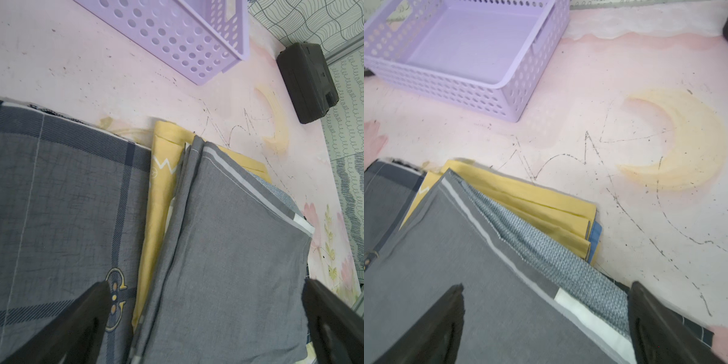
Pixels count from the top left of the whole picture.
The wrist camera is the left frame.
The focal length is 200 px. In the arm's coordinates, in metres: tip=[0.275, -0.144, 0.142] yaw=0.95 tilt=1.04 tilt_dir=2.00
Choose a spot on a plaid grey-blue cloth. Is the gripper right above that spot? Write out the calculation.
Plaid grey-blue cloth: at (45, 205)
Where the gripper would land: (124, 281)
Gap right in the image: about -0.067 m
Gap up in the image: about 0.048 m
Image right, in the arm's axes = (cos(yaw), sin(yaw)) = (cos(0.95), sin(0.95)) = (0.582, 0.813)
Image up, in the arm's axes = (-sin(yaw), cos(yaw)) = (-0.813, 0.582)
Move = gap right * image right + gap up * image up = -0.067 * (0.582, 0.813) + 0.048 * (-0.813, 0.582) = (-0.078, -0.027) m
New position = tip + move = (0.275, -0.144) + (-0.078, -0.027) = (0.197, -0.171) m
Distance to move = sqrt((-0.078)^2 + (-0.027)^2) = 0.083 m
Lined up (within 0.02 m)? 0.083 >= 0.02, so no
